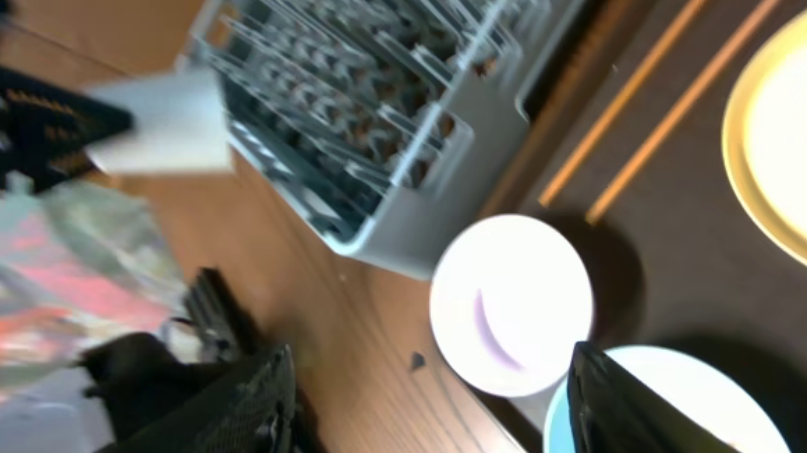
[request] Which way and how far, on each of its three axes, should the hand travel to reach the yellow plate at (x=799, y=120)? Roughly is fine. Spell it out.
[reply] right: two hundred twenty-two millimetres, up: eleven millimetres, forward: one hundred ninety-six millimetres
